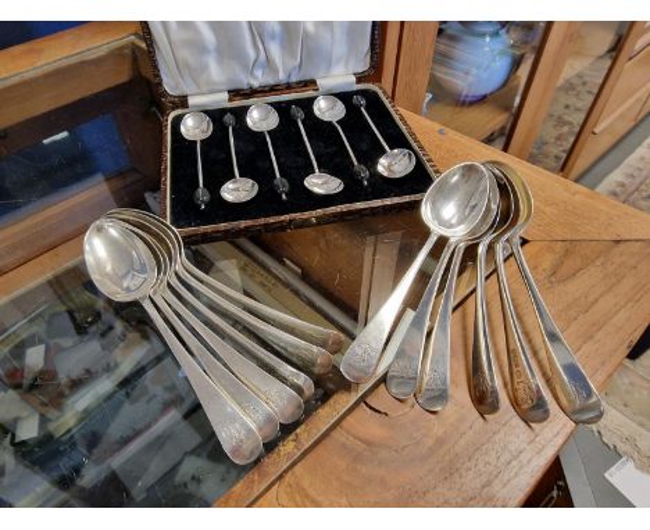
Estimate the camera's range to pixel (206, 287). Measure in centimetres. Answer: 39.4
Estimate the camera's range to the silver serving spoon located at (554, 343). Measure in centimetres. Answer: 35.8
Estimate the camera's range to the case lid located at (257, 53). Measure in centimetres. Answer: 50.9
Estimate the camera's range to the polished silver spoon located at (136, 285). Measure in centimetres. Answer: 38.7
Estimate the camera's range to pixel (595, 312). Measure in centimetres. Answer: 38.9
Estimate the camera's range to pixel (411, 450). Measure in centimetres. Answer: 33.6
